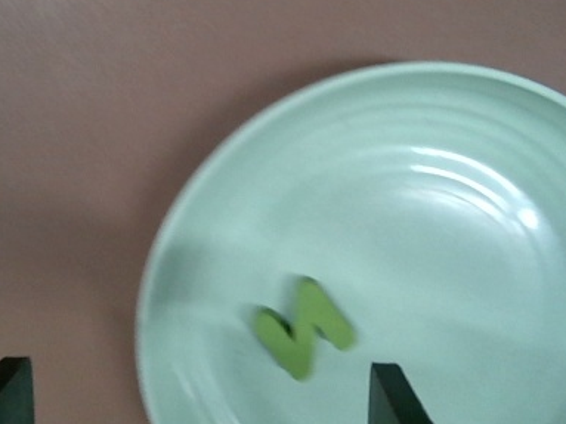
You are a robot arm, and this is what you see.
Measure the gap from the fingertips to the chunky olive green zigzag letter. (in metres)
0.064

